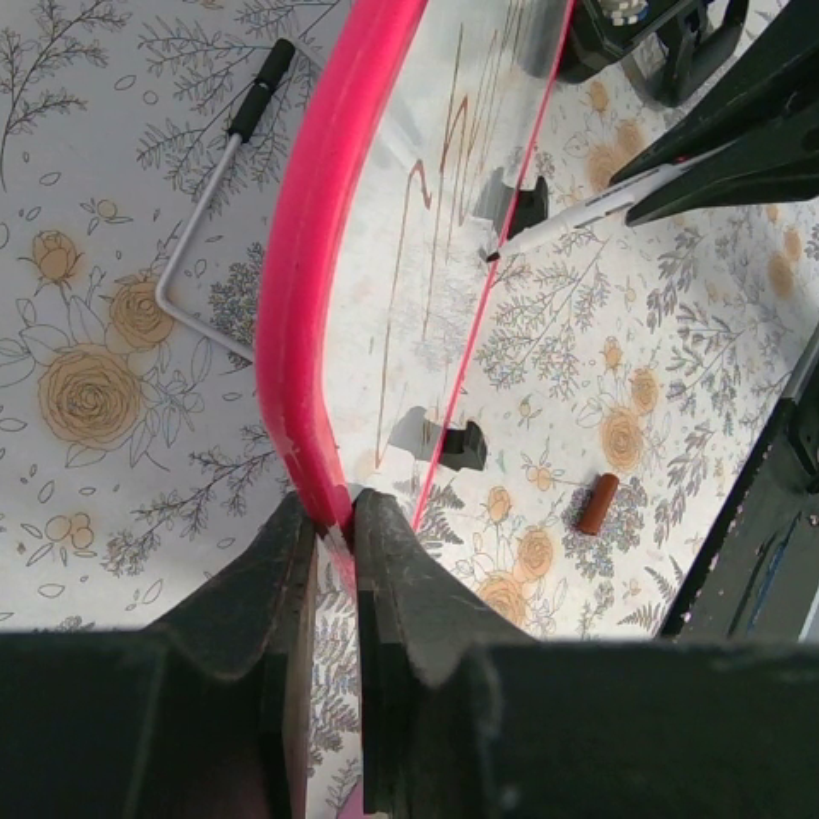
Prompt: How far sideways must you move the gripper to be aligned with the marker?
a) 4.5 inches to the left b) 4.5 inches to the right
Response: b

Prompt: Is the marker beyond where the jaws end up after a 3 inches advance along their pointing direction?
a) Yes b) No
Response: a

